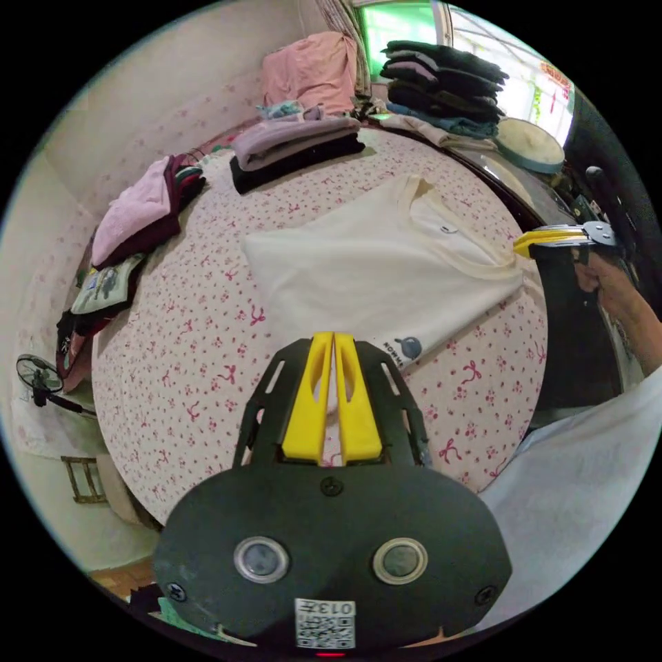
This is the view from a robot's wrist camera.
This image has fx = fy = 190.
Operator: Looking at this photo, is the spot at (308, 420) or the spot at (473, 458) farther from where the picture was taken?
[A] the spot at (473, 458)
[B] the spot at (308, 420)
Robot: A
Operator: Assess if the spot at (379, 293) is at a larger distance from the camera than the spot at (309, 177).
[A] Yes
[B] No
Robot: B
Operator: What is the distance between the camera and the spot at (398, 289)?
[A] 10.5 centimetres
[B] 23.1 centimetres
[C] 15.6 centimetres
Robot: B
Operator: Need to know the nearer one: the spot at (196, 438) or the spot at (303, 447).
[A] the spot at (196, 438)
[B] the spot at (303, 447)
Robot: B
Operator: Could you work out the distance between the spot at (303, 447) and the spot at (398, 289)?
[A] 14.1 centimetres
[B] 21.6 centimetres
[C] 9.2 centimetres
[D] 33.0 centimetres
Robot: B
